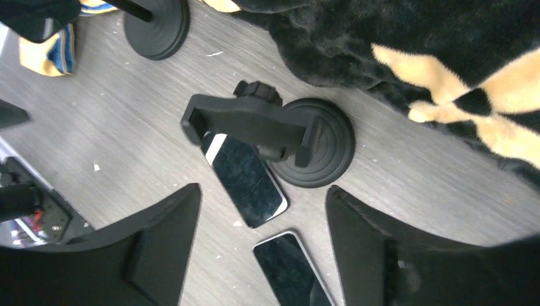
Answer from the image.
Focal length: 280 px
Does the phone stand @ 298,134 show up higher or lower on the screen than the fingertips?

higher

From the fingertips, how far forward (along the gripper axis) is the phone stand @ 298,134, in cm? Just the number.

2.5

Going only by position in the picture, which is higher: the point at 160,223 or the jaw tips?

the jaw tips

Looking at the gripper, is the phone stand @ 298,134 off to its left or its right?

right

